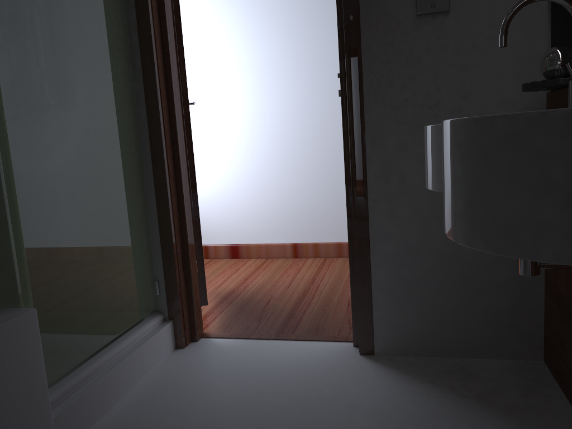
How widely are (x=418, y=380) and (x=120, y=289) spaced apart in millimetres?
1125

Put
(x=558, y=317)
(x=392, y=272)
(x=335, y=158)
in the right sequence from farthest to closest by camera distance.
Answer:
1. (x=335, y=158)
2. (x=392, y=272)
3. (x=558, y=317)

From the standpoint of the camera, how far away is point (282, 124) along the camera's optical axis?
348 centimetres

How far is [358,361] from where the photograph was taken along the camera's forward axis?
1.90 metres

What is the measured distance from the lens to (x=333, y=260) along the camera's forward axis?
3.47m

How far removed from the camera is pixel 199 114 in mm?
3608

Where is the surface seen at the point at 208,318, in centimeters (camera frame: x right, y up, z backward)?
(-38, -52, -246)

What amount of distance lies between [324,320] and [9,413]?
1.40m

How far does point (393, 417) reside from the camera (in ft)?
4.94

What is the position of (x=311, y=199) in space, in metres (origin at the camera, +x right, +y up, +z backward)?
(0.18, 0.11, -3.52)

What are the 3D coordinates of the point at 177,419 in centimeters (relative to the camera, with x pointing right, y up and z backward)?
(-34, -65, -158)

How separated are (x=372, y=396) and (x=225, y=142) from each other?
237 centimetres

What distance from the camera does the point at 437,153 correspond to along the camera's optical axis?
123cm

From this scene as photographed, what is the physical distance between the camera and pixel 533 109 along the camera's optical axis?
5.49 feet

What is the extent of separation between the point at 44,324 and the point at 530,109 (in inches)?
66.7

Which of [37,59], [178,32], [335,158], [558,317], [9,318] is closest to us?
[9,318]

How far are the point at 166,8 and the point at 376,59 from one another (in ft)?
2.90

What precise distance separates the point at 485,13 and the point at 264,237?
2.31 metres

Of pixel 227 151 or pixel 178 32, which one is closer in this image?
pixel 178 32

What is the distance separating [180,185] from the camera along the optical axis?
2094 mm

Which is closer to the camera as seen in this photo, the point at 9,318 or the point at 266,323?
the point at 9,318

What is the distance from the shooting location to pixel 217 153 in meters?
3.62

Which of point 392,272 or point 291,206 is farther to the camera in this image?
point 291,206
